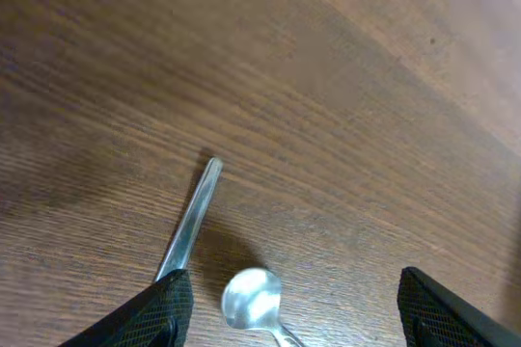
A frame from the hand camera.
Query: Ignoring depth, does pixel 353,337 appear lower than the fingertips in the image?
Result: Yes.
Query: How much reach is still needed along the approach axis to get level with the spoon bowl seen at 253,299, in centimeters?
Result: 2.9 cm.
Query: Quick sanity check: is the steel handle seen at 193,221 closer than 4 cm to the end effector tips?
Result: No.
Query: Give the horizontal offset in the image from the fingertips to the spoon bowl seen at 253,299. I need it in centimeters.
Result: Left 1.8 cm.
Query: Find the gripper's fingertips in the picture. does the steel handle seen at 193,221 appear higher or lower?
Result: Higher.
